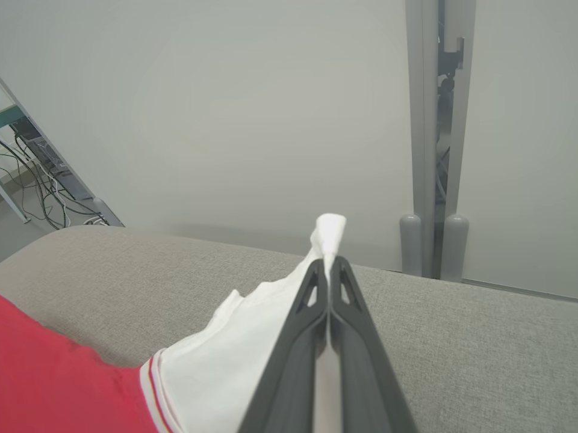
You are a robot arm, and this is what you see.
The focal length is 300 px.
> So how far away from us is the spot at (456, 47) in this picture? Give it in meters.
About 0.340 m.
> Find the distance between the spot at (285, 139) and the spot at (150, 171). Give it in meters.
I'd say 0.399 m.
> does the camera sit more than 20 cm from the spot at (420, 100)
yes
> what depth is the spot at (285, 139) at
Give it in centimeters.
It's roughly 53.2 cm from the lens.
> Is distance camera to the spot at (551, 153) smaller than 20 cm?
no
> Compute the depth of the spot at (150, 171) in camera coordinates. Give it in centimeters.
The camera is 76.2 cm from the spot at (150, 171).
